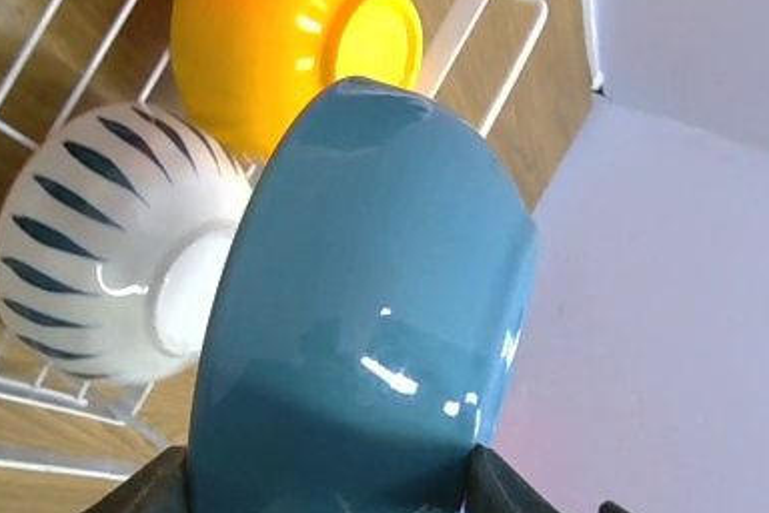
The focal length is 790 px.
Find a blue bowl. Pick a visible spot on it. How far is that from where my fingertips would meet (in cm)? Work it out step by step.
Where the fingertips would meet: pixel (330, 467), depth ≈ 14.9 cm
Blue bowl: pixel (373, 289), depth ≈ 12.8 cm
Ahead = object depth - fingertip depth = 12.8 - 14.9 = -2.1 cm
Right of the fingertips ≈ 0.8 cm
Down from the fingertips ≈ -3.2 cm
Straight-line distance = √(ahead² + right² + down²) = √((-2.1)² + 0.8² + (-3.2)²) = 3.9 cm
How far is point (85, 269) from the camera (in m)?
0.26
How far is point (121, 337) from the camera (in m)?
0.28
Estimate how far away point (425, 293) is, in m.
0.13
